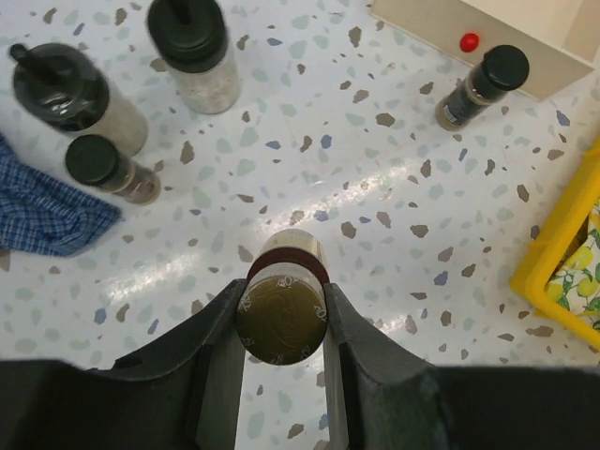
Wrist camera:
Depth-wise, the surface at x=580, y=269 exceeds the surface at x=113, y=429 by 12in.
The surface at x=338, y=49 has a depth from the camera of 16in.
The surface at x=204, y=406 has a depth from the camera of 3in.
The distance between the lens and the surface at x=161, y=41 is 11in.
Taking depth into account, the surface at x=113, y=429 and the surface at x=529, y=22 are 21in apart.
The z-distance from the camera to the surface at x=529, y=22 is 17in.
The straight-line distance between the surface at x=204, y=406 and the surface at x=161, y=41 is 12in.
